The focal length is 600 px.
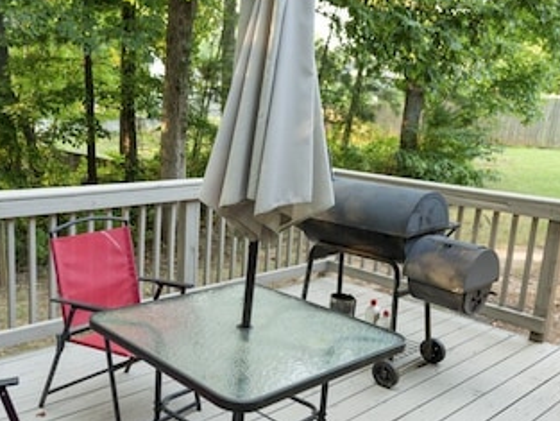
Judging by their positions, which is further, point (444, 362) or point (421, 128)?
point (421, 128)

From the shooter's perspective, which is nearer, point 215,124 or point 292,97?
point 292,97

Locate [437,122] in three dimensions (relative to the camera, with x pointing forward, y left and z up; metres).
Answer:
(10.46, -2.57, 1.45)

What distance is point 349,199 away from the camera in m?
3.84

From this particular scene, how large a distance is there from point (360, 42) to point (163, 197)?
3578 mm

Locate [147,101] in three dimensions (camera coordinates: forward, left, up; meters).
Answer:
(8.76, 1.99, 1.62)

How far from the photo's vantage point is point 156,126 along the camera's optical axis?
415 inches

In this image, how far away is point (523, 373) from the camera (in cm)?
388

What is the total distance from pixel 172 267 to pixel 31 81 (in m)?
5.19

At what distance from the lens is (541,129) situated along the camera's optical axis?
18811 millimetres

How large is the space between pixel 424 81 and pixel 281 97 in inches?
204

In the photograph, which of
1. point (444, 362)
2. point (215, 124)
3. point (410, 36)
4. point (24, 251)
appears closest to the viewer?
point (444, 362)

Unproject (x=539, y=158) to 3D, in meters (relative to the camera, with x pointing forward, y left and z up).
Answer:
(16.65, -6.67, 1.32)

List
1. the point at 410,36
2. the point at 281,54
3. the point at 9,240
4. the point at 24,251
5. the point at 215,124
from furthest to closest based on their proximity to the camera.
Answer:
the point at 215,124
the point at 24,251
the point at 410,36
the point at 9,240
the point at 281,54

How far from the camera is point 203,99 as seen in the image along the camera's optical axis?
9.91 metres

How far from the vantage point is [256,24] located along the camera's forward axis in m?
2.10

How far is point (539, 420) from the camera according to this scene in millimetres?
3297

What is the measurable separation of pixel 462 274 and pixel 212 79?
7.37 m

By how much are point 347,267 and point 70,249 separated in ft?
10.0

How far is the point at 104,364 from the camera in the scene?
3451 millimetres

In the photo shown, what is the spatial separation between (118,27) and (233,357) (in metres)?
6.18

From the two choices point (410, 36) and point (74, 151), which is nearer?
point (410, 36)

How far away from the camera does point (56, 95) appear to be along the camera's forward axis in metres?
8.09
